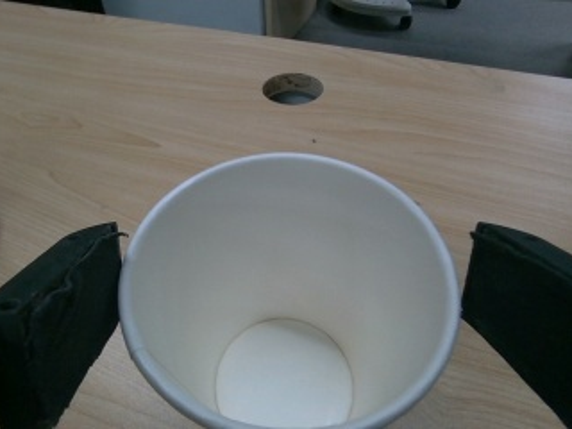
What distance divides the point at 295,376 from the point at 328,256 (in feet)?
0.163

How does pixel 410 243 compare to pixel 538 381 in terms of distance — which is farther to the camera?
pixel 410 243

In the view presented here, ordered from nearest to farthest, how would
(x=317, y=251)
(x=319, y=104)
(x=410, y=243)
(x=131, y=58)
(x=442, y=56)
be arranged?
(x=410, y=243) → (x=317, y=251) → (x=319, y=104) → (x=131, y=58) → (x=442, y=56)

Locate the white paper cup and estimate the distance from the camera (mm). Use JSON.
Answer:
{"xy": [288, 286], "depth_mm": 146}

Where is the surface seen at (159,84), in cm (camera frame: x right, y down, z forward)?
(-10.8, -11.1, 32.6)

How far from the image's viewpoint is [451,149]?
263mm

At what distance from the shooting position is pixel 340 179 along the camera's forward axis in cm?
10.7

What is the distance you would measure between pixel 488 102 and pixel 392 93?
0.070 m

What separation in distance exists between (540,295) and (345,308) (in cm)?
7.1

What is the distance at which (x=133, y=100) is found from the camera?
30.9 centimetres

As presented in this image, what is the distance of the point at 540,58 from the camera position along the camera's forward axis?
1.590 m

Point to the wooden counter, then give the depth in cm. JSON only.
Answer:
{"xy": [104, 108], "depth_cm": 30.2}

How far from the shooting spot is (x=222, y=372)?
0.146 metres

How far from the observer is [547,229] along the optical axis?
21.7cm

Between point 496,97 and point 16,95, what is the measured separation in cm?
39.1

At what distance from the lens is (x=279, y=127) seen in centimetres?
28.2

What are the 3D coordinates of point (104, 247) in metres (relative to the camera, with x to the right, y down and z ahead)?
(-0.037, 0.007, 0.078)

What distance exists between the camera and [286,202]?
11.8 cm

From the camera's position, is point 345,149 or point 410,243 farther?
point 345,149
